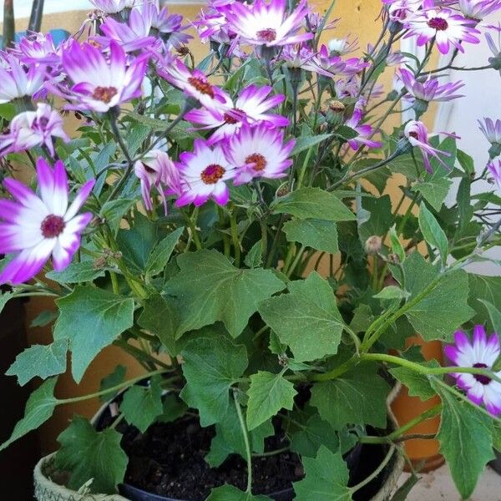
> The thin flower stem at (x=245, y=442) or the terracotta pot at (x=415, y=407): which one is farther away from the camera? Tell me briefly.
My answer is the terracotta pot.
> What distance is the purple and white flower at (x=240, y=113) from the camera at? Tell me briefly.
About 50.5 centimeters from the camera.
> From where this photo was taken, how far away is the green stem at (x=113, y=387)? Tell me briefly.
66.2 centimeters, roughly.
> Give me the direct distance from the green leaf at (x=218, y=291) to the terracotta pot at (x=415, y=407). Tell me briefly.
My estimate is 42.1 centimeters.
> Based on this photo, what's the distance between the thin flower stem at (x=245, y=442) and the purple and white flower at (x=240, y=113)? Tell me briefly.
Around 22.8 centimeters, point to point.
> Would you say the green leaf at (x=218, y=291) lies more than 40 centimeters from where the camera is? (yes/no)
yes
